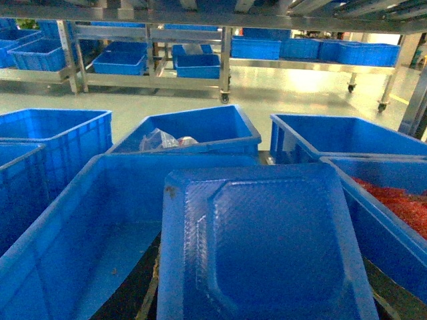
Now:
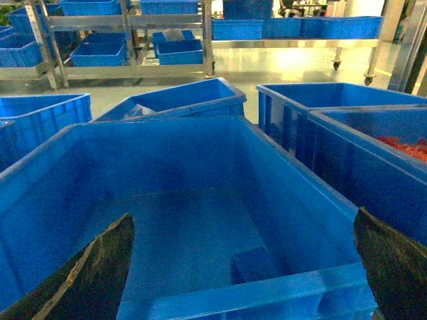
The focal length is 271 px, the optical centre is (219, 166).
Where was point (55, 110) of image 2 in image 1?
[80, 129]
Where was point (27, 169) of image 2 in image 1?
[62, 207]
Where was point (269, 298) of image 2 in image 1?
out of view
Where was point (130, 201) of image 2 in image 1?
[145, 228]
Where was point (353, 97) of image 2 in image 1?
[363, 135]
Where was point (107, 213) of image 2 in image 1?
[123, 239]
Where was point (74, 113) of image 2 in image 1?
[96, 131]
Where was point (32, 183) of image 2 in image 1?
[65, 220]
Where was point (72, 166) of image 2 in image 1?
[96, 196]
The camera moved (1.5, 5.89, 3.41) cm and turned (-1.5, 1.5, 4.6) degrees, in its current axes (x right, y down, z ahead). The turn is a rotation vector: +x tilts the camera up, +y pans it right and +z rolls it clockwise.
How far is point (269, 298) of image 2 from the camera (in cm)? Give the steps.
Match in image 1: out of view, so can't triangulate
Depth by eye ≈ 15.2 cm
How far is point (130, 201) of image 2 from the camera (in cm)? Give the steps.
Match in image 1: (145, 228)
Lens distortion: small
Without the rotation = (145, 228) rotated by (1.5, -1.5, -4.6) degrees = (143, 227)
Parallax in y = 227 - 201 = 26 px
Pixels from centre = 227 - 166 = 61 px
Depth = (focal length × move down - pixels from centre × move ahead) / parallax = (271 × 5.89 - 61 × 3.41) / 26 = (1596.19 - 208.01) / 26 = 1388.18 / 26 = 53.4 cm
